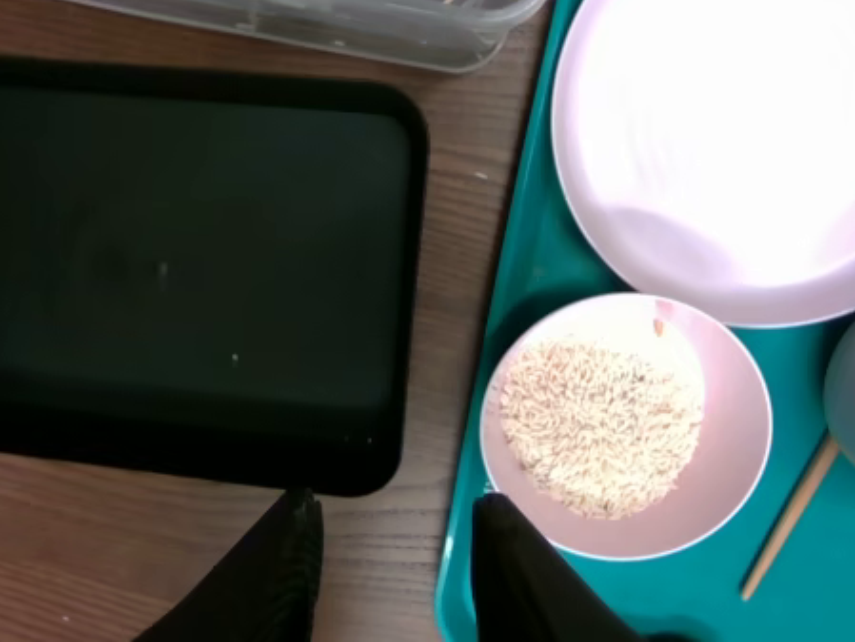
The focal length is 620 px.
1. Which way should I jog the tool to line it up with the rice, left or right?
In this image, the rice sits on the gripper's right.
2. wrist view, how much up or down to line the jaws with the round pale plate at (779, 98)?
To line the gripper up with the round pale plate at (779, 98) in its own frame, it must move 0.034 m up.
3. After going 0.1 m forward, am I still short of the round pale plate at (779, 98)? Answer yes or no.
Yes
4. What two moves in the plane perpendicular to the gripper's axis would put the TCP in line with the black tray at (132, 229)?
Aligning the claw with the black tray at (132, 229) in the gripper's own frame takes 0.135 m left and 0.033 m down.
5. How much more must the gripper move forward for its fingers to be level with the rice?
Only counting the approach direction, the rice is forward of the fingertip plane by 0.171 m.
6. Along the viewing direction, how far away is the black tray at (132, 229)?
The camera is separated from the black tray by 0.313 m.
